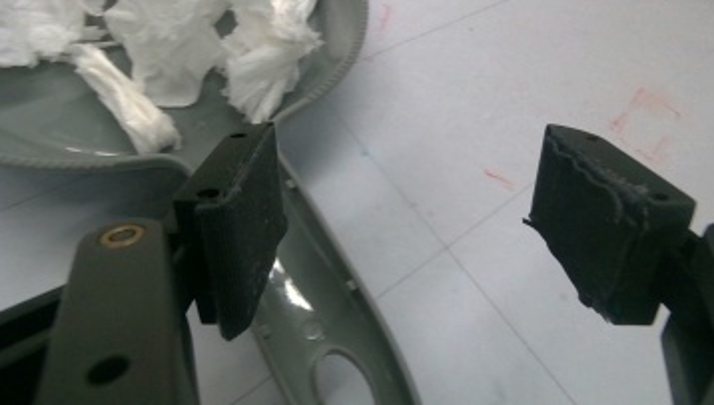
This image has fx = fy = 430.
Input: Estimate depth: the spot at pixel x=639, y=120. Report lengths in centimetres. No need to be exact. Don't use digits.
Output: twenty centimetres
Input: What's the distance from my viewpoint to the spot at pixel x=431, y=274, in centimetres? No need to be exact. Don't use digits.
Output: fifteen centimetres
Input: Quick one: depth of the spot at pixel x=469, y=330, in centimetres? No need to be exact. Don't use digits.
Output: fourteen centimetres
